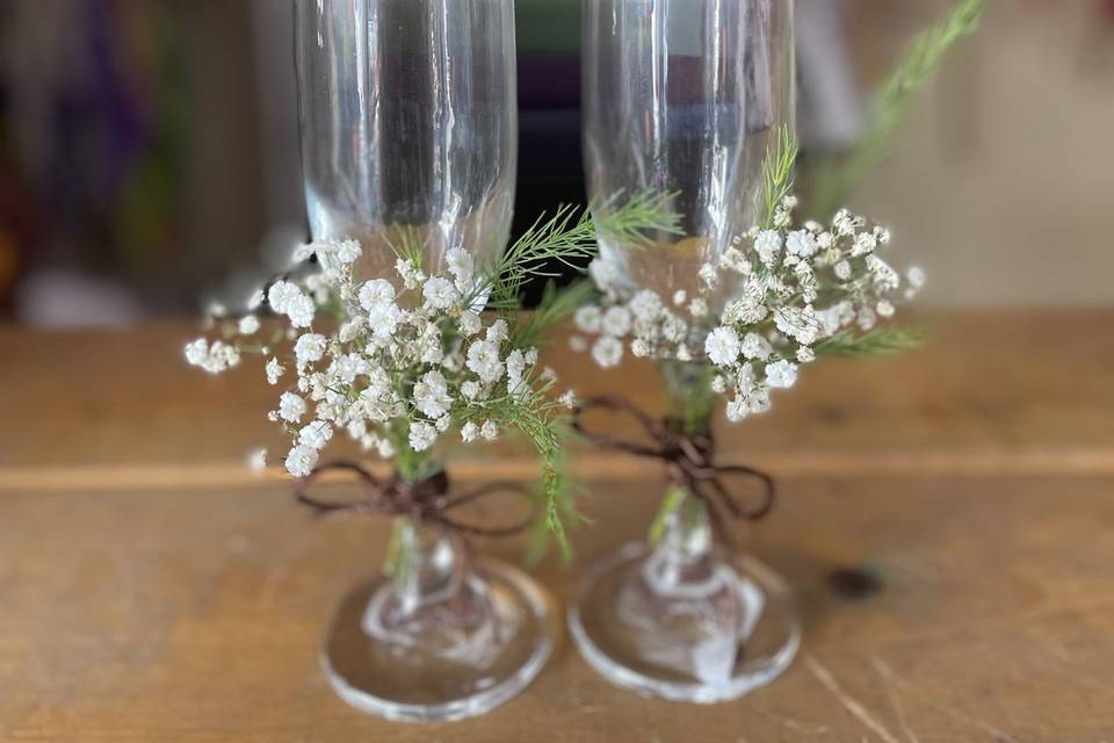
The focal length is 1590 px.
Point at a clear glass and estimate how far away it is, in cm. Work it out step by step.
Location: (438, 634)
Opposite edges: (322, 662), (551, 606)
Span in the image = sqrt((551 - 322)^2 + (662 - 606)^2) = 236 px
Actual span ≈ 6.6 cm
Distance = focal length * actual span / span in the image = 1590 * 6.6 / 236 = 44.5 cm
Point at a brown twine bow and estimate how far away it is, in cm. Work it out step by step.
Location: (413, 500)
Opposite edges: (299, 487), (532, 517)
Span in the image = sqrt((532 - 299)^2 + (517 - 487)^2) = 235 px
Actual span ≈ 6.3 cm
Distance = focal length * actual span / span in the image = 1590 * 6.3 / 235 = 42.6 cm
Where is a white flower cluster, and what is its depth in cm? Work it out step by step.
Location: (384, 355)
Opposite edges: (193, 341), (572, 401)
Span in the image = sqrt((572 - 193)^2 + (401 - 341)^2) = 384 px
Actual span ≈ 9.1 cm
Distance = focal length * actual span / span in the image = 1590 * 9.1 / 384 = 37.7 cm
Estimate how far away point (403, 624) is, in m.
0.445
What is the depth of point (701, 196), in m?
0.393
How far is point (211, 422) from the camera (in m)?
0.553
